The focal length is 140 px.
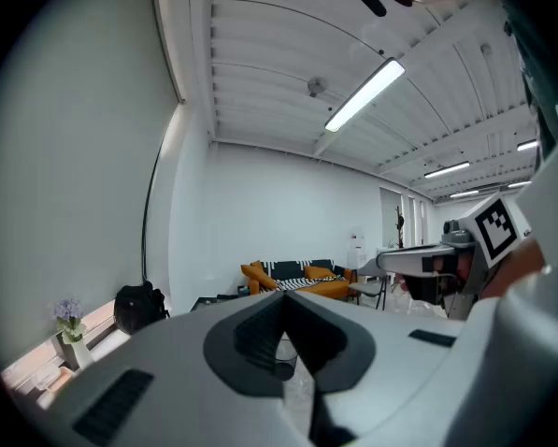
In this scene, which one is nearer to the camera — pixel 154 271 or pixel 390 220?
pixel 154 271

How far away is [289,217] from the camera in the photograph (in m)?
2.50

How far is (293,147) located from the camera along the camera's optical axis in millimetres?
2490

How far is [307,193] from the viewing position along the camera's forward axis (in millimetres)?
2641

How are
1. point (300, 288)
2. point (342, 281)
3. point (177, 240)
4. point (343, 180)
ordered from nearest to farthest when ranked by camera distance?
point (177, 240)
point (300, 288)
point (342, 281)
point (343, 180)

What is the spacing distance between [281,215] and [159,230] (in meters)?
1.82

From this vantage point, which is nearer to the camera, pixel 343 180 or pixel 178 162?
pixel 178 162

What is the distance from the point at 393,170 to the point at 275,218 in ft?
11.42

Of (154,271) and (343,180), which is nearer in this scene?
(154,271)

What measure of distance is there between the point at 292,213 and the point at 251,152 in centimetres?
134.5

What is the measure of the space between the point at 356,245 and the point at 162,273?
10.484ft

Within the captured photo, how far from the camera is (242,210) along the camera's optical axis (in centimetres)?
228.8

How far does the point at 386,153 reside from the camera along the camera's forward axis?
2419 mm

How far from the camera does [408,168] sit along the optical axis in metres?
2.74

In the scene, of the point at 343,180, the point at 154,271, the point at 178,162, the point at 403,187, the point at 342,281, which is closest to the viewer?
the point at 154,271

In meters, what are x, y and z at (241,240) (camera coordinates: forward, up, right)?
(2.249, -0.282, -0.610)

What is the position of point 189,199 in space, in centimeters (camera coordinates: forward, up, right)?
(153.9, 28.9, -108.7)

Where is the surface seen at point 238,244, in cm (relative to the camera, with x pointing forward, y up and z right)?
(223.2, -34.2, -65.3)

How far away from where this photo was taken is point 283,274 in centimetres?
228.6

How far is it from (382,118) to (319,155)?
1.35 m

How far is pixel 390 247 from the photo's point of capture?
3147 mm

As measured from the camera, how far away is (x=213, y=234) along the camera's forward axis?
2126mm

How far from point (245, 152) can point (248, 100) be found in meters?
0.93
